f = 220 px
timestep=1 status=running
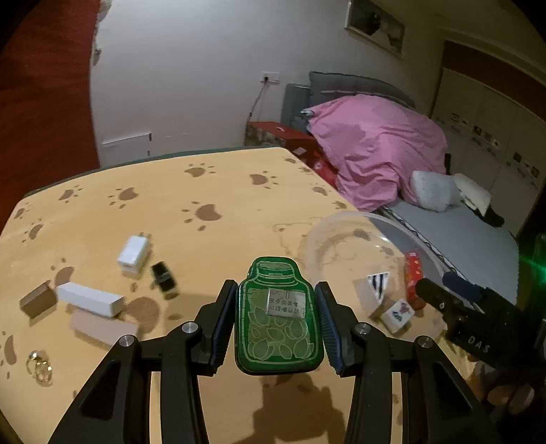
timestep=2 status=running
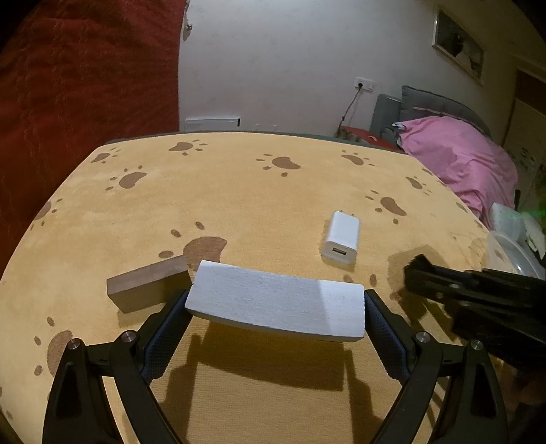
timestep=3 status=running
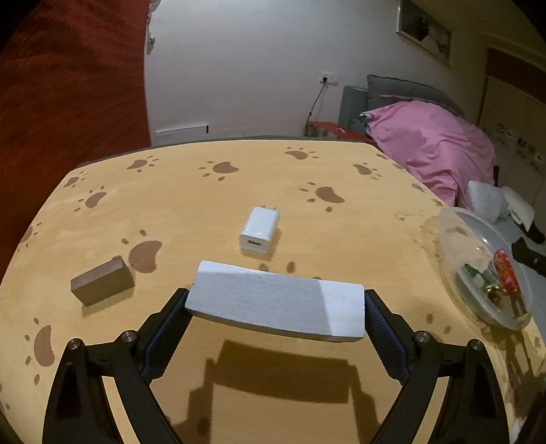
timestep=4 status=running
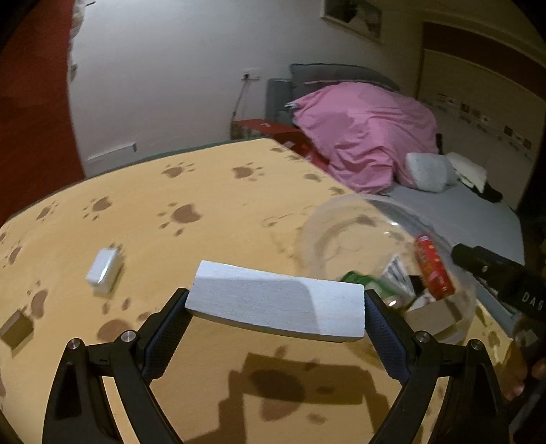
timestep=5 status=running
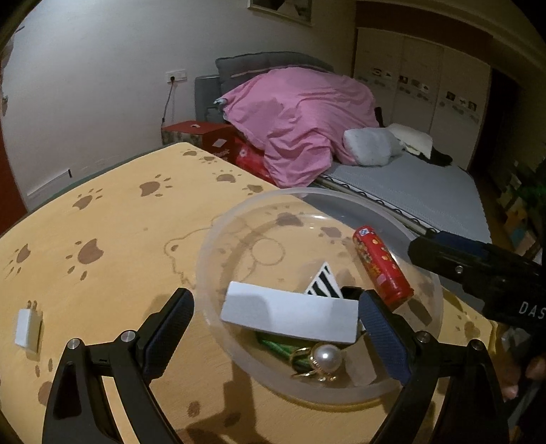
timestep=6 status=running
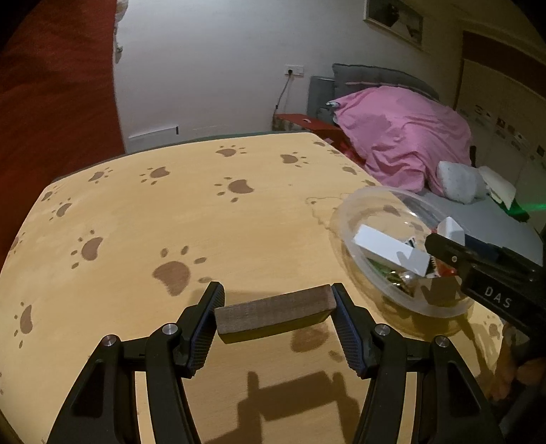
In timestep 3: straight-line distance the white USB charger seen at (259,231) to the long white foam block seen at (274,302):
109 mm
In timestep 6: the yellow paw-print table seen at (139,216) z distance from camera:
274 mm
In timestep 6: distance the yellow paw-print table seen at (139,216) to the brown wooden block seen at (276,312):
267 mm
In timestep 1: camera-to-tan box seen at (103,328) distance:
148 mm
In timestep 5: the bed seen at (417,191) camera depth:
1063 mm
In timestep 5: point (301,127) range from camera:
1058 mm
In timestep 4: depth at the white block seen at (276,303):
99 mm
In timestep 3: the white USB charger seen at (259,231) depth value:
203 mm
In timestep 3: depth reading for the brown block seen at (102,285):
139 mm
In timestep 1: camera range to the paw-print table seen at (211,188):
380 mm
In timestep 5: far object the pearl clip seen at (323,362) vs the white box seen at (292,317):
the white box
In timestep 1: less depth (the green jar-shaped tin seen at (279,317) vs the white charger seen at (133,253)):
the green jar-shaped tin
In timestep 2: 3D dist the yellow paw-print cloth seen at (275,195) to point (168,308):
182 mm
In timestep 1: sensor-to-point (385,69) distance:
1843 mm
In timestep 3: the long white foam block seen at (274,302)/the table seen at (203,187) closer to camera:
the long white foam block
